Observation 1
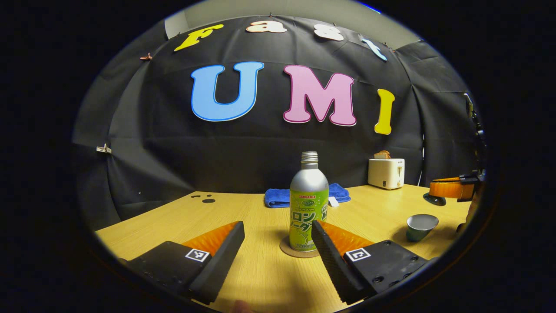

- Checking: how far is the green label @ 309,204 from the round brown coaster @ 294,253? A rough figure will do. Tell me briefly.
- 4 inches
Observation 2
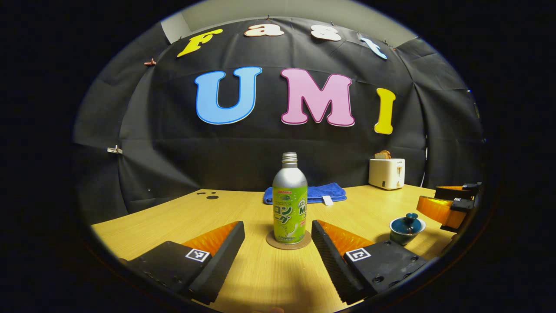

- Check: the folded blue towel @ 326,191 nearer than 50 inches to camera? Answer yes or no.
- Yes.
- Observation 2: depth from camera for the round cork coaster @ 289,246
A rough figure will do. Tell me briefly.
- Close to 8 inches.
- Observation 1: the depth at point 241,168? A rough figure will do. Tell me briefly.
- Roughly 22 inches.
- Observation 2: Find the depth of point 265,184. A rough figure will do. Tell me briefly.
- Roughly 24 inches.
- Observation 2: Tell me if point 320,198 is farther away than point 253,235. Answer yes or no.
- Yes.
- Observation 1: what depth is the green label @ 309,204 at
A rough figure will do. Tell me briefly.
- Estimated at 7 inches.
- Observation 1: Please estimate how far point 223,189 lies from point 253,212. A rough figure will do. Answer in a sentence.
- It comes to 10 inches.
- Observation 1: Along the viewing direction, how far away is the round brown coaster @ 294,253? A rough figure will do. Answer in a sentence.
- It's roughly 7 inches from the lens.
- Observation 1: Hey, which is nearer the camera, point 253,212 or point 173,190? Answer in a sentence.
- Point 253,212 is closest.
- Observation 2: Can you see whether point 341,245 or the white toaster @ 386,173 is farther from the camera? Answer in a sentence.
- The white toaster @ 386,173 is the more distant one.
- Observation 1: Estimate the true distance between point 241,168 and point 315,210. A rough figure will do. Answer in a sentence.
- I get 17 inches.
